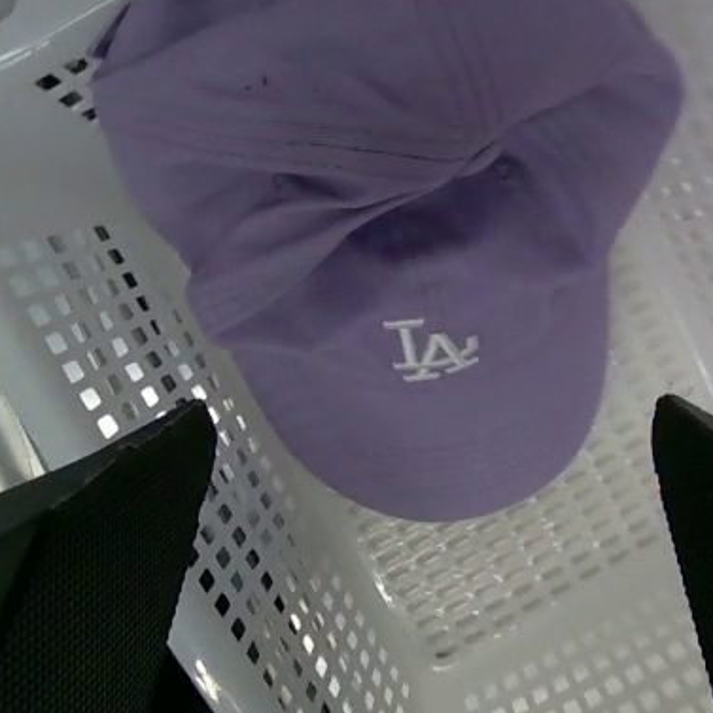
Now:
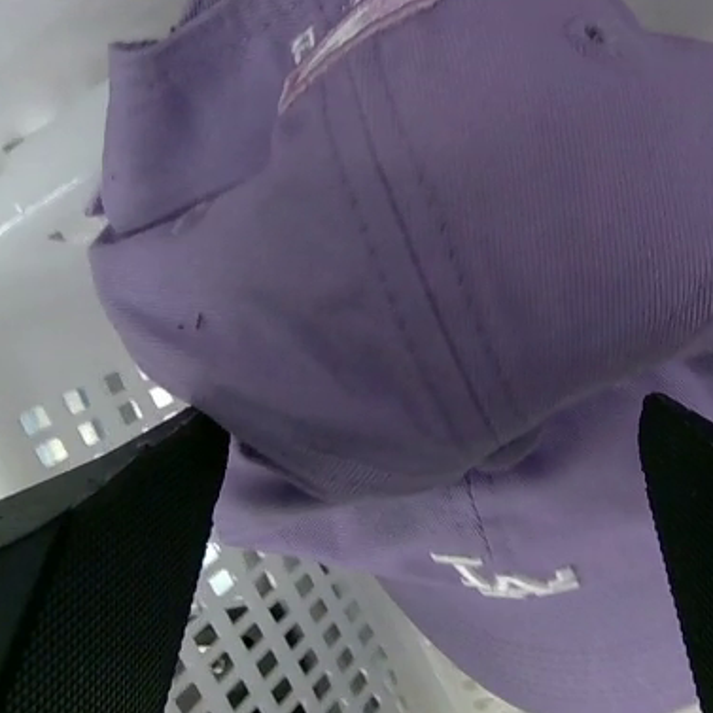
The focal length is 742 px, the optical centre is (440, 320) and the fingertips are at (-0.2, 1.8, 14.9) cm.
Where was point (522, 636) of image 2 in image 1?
[425, 435]
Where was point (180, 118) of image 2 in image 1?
out of view
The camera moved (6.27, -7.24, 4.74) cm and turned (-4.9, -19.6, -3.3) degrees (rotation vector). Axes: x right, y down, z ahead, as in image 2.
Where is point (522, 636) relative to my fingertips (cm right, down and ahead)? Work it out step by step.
In image 1: (425, 435)
Lens distortion: small
With the camera's turn undone = (425, 435) rotated by (4.9, 19.6, 3.3) degrees = (681, 381)
Shift in y = 381 − 636 = -255 px
Pixels from centre = 381 − 320 = 61 px
Depth = (focal length × move down − pixels from centre × move ahead) / shift = (742 × (-7.24) − 61 × 4.74) / (-255) = (-5372.08 − 289.14) / (-255) = -5661.22 / (-255) = 22.2 cm
Right of the camera = (x − centre x) × depth / focal length = (522 − 440) × 22.2 / 742 = 2.5 cm
Down from the camera = (y − centre y) × depth / focal length = (636 − 320) × 22.2 / 742 = 9.5 cm
Offset = (right, down, depth) − fingertips = (2.5, 9.5, 22.2) − (-0.2, 1.8, 14.9) = (2.7, 7.7, 7.3) cm
Between the fingers? no
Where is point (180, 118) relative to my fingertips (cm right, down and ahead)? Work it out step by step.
In image 1: out of view, so can't triangulate
Depth ≈ 13.4 cm
Right of the camera = (x − centre x) × depth / focal length = (180 − 440) × 13.4 / 742 = -4.7 cm
Down from the camera = (y − centre y) × depth / focal length = (118 − 320) × 13.4 / 742 = -3.6 cm
Offset = (right, down, depth) − fingertips = (-4.7, -3.6, 13.4) − (-0.2, 1.8, 14.9) = (-4.5, -5.4, -1.5) cm
Between the fingers? no
